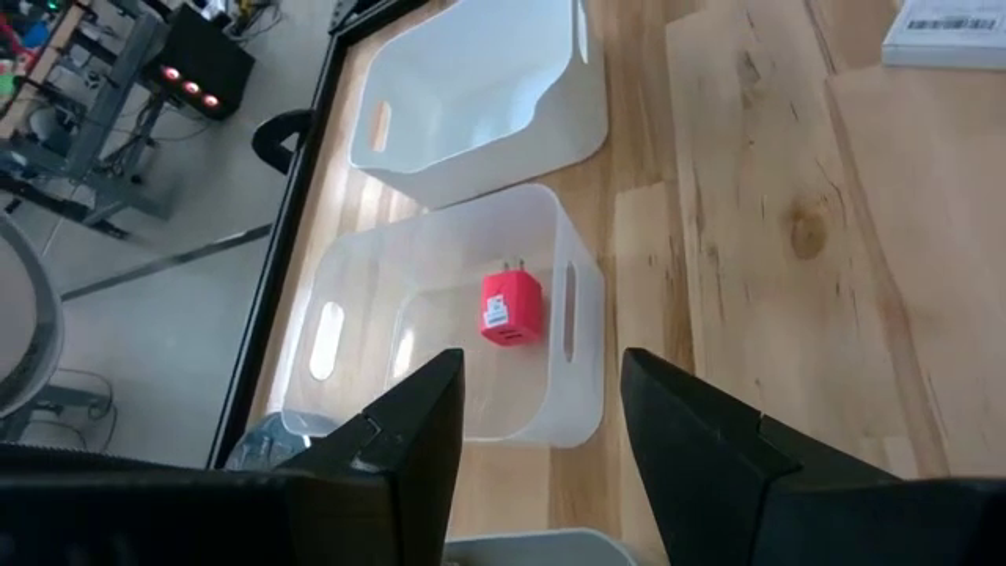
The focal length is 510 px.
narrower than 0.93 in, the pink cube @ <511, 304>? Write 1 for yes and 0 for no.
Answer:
0
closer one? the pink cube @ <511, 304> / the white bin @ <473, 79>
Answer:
It's the pink cube.
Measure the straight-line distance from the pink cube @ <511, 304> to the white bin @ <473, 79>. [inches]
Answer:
roughly 10.1 in
